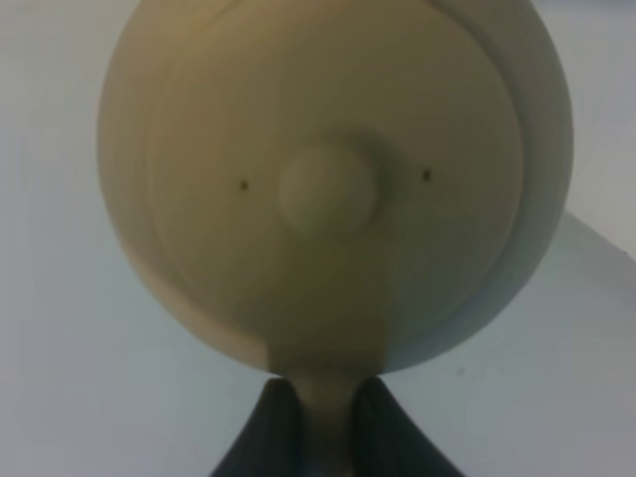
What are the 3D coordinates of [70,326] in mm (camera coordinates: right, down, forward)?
(-119, 44, 293)

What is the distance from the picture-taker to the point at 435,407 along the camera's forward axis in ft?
1.080

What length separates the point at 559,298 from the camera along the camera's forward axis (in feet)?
1.052

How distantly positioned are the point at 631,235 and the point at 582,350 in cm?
6.9

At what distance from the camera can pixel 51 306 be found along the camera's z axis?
11.33 inches

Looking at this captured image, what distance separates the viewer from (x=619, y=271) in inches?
12.43

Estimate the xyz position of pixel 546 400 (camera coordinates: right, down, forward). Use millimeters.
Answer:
(125, 90, 331)

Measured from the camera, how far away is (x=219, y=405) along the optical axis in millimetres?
331

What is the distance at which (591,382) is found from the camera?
33.1cm

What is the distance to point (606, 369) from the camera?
330 millimetres

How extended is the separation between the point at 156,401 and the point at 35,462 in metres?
0.063

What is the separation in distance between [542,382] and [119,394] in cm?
22.4

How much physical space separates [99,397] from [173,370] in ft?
0.124

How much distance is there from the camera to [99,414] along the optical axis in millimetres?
309

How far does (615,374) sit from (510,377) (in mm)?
57

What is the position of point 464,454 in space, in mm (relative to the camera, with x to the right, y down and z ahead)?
(82, 121, 337)

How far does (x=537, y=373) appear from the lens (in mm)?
329

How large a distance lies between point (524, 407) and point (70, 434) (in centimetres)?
23.7
